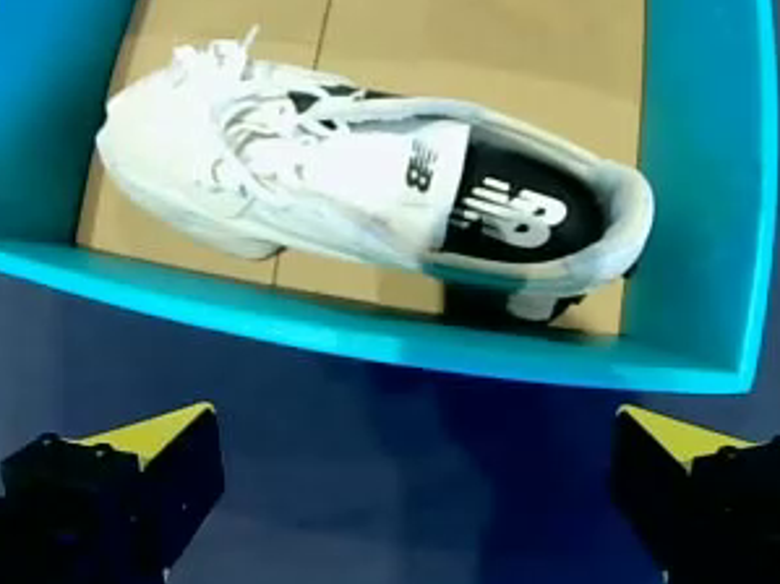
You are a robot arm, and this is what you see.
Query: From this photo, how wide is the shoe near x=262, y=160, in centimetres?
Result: Something like 7.2 centimetres.
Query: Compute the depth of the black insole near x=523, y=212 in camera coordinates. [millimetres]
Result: That's 278 millimetres.
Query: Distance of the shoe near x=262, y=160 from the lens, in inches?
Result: It's about 9.3 inches away.
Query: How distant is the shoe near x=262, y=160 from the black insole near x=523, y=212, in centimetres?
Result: 13.1 centimetres or so.
